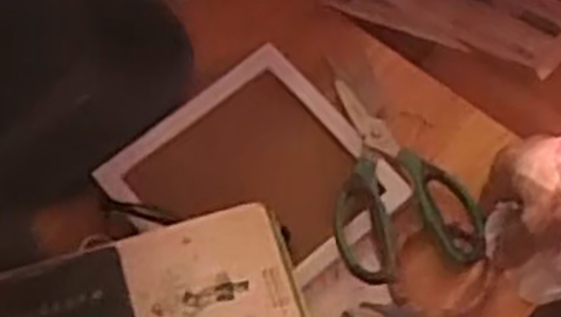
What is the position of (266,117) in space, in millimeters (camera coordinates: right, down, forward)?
(-11, -33, 773)

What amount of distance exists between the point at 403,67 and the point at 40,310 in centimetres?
34.1

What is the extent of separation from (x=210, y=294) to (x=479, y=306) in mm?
205

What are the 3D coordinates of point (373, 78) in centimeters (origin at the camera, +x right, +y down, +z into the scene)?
(7.5, -6.5, 77.0)

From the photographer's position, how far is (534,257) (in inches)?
26.53

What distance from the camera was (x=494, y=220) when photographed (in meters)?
0.688

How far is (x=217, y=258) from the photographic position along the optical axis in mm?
637

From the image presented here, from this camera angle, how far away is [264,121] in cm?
77.2

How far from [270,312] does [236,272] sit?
0.036 m

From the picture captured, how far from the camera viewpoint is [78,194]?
75.7cm

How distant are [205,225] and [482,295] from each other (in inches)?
8.34

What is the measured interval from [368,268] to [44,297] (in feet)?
0.735

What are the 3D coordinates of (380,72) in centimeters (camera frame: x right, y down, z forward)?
(8.1, -7.0, 77.3)

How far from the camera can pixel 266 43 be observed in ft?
2.535

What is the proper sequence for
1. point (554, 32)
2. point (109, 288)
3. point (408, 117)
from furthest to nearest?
point (554, 32), point (408, 117), point (109, 288)

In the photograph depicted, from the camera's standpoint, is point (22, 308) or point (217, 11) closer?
point (22, 308)

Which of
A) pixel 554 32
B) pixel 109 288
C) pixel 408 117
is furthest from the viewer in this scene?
pixel 554 32

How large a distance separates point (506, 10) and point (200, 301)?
0.503 meters

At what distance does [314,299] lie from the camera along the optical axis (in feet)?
2.305

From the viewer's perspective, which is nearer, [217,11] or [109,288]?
[109,288]

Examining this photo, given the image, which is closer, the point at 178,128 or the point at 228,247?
the point at 228,247

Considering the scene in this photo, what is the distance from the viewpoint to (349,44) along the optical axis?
777mm

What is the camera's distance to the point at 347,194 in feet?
2.349
